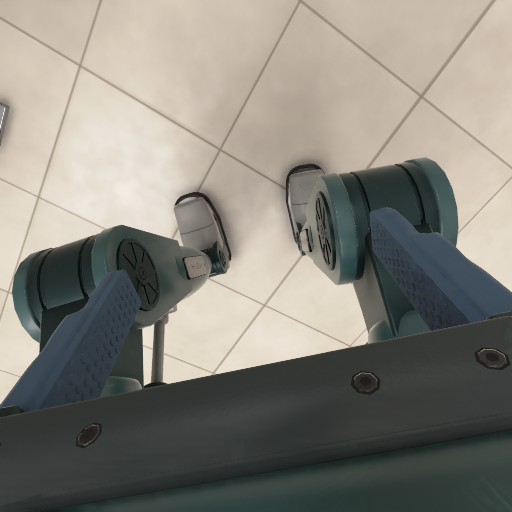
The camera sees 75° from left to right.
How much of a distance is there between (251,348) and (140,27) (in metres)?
0.81

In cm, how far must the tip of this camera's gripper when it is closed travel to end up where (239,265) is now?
70.1

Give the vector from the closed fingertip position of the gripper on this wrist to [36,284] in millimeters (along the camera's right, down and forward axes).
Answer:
(-188, 23, 139)

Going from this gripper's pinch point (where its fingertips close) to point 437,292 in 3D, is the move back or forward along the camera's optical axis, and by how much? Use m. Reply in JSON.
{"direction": "back", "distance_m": 0.061}

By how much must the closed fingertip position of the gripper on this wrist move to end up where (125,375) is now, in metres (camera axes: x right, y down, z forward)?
(-0.112, 0.104, 0.143)

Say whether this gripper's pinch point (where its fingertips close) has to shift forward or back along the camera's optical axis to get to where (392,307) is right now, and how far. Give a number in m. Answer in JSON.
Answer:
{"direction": "forward", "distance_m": 0.086}

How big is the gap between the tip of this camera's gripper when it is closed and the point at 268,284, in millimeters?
734

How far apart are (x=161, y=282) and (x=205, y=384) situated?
0.32 meters

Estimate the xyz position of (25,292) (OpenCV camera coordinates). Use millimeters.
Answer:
(-200, 32, 291)

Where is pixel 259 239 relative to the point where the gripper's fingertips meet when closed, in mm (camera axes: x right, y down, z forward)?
(12, -42, 666)

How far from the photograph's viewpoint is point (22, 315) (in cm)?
29.1

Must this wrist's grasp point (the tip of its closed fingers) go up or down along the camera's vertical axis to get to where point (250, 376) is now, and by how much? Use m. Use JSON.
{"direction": "down", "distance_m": 0.021}

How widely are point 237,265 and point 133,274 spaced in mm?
543

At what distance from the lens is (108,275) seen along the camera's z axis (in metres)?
0.15

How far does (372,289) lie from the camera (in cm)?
26.6

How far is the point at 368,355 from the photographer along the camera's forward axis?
2.41 inches

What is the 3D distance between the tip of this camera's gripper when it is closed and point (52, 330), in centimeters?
21.9

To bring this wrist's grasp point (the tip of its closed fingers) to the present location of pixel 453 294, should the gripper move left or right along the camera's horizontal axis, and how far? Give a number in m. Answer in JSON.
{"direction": "right", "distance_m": 0.055}

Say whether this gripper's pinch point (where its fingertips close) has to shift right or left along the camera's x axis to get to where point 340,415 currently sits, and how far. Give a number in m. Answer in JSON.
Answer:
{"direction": "right", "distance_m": 0.017}

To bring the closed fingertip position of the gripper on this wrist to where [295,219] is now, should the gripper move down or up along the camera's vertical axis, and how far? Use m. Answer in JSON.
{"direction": "up", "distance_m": 0.080}
